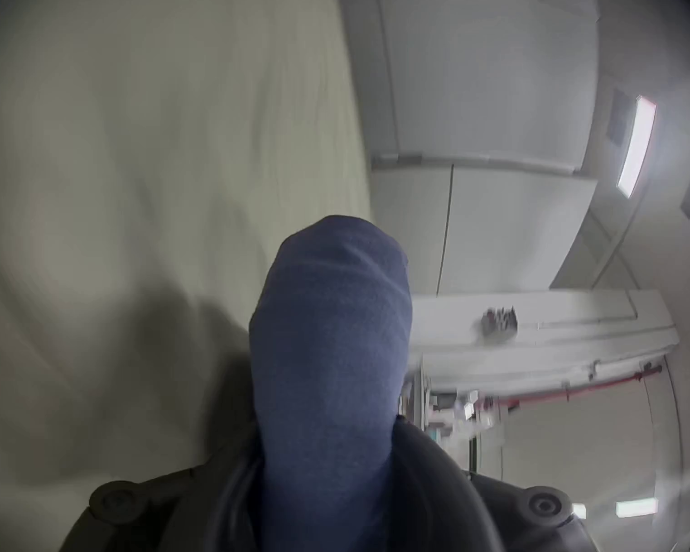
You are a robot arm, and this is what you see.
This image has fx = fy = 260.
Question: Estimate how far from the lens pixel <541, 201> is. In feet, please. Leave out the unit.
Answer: 4.4

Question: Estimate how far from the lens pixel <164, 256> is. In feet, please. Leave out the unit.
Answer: 0.3

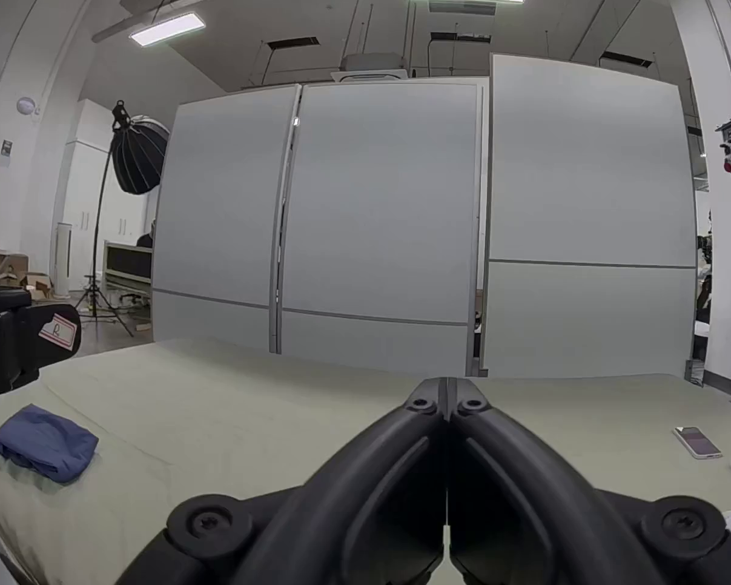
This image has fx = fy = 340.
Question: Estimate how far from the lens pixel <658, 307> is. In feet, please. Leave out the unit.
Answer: 4.3

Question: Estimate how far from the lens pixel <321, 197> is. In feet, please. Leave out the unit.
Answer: 5.6

